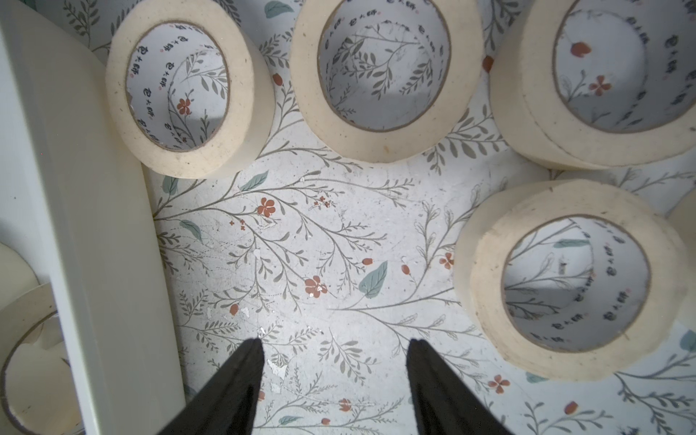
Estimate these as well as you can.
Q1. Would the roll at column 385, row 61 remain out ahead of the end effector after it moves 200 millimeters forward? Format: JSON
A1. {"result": false}

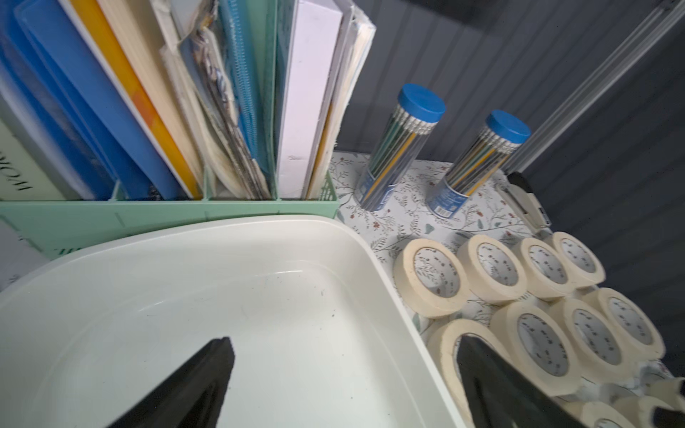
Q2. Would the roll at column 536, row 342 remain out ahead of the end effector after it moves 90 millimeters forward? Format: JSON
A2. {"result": true}

